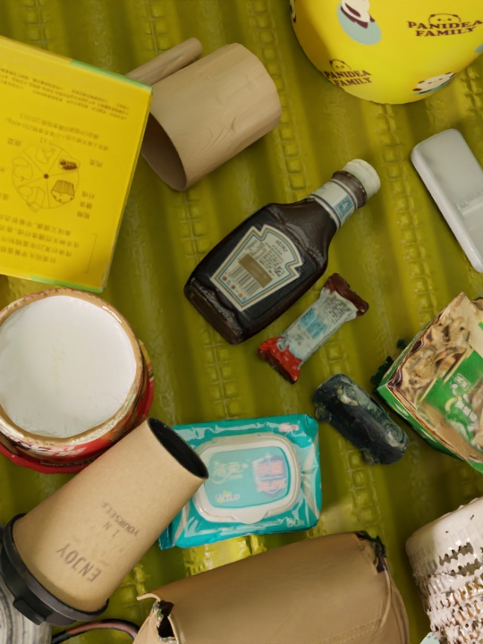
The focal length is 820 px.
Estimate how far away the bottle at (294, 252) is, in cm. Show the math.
Edges: (204, 318), (372, 166)
True size ≈ 19.3 cm
Apparent size = √((372 - 204)² + (318 - 166)²) = 227 px
Depth = focal length · true size / apparent size = 820 · 19.3 / 227 = 69.7 cm
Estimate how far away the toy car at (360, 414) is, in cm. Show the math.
Edges: (319, 385), (401, 458)
True size ≈ 9.1 cm
Apparent size = √((401 - 319)² + (458 - 385)²) = 110 px
Depth = focal length · true size / apparent size = 820 · 9.1 / 110 = 67.8 cm
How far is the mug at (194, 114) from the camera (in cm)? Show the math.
Edges: (141, 154), (265, 68)
True size ≈ 12.7 cm
Apparent size = √((265 - 141)² + (154 - 68)²) = 151 px
Depth = focal length · true size / apparent size = 820 · 12.7 / 151 = 69.0 cm
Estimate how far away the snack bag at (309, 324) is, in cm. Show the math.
Edges: (272, 367), (352, 289)
True size ≈ 9.4 cm
Apparent size = √((352 - 272)² + (367 - 289)²) = 112 px
Depth = focal length · true size / apparent size = 820 · 9.4 / 112 = 68.8 cm
